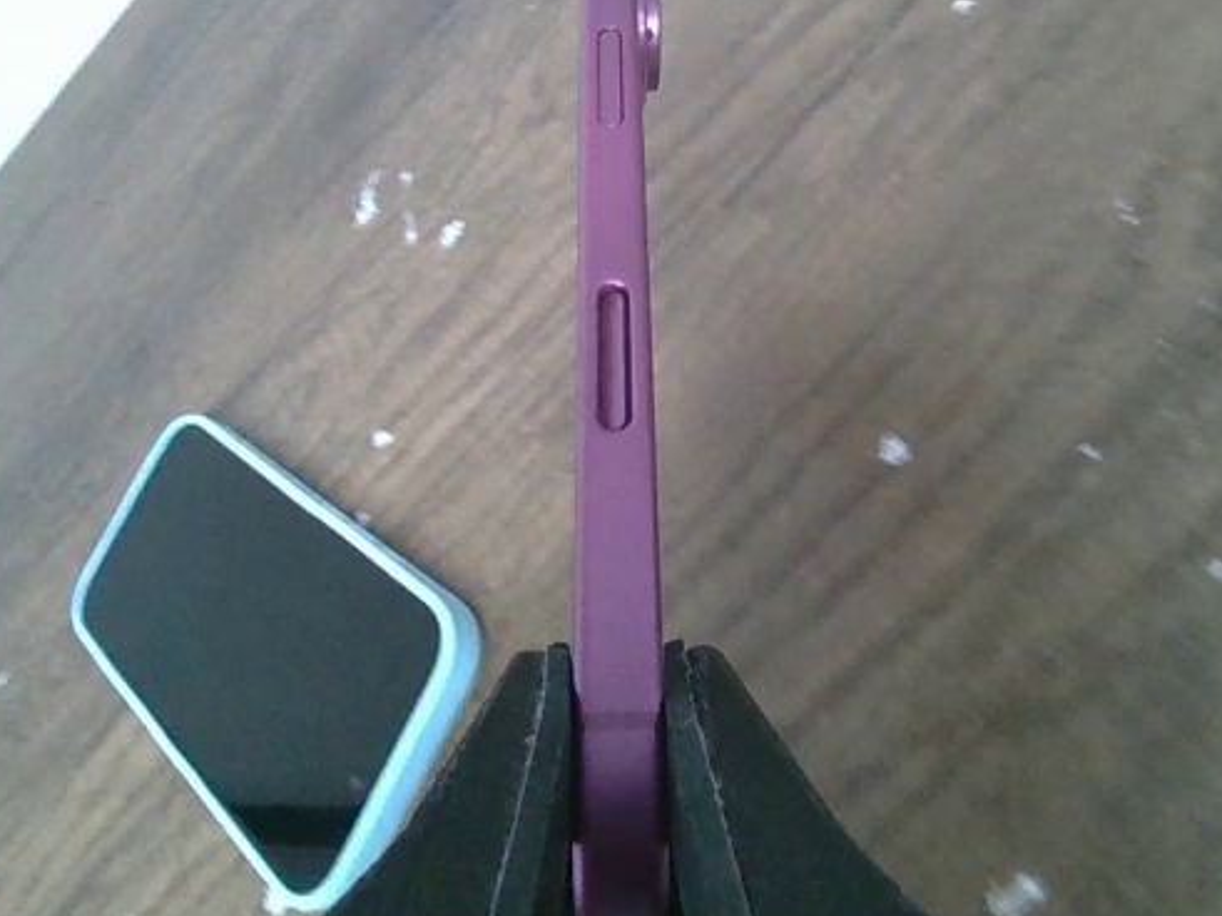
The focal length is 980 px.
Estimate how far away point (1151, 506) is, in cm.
16.3
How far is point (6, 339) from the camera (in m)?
0.434
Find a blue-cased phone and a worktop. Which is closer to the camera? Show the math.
Blue-cased phone: pixel (270, 645), depth: about 24.9 cm
Worktop: pixel (1056, 195), depth: about 19.3 cm
Depths: 19.3 < 24.9
Closer: worktop
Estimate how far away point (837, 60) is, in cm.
23.5
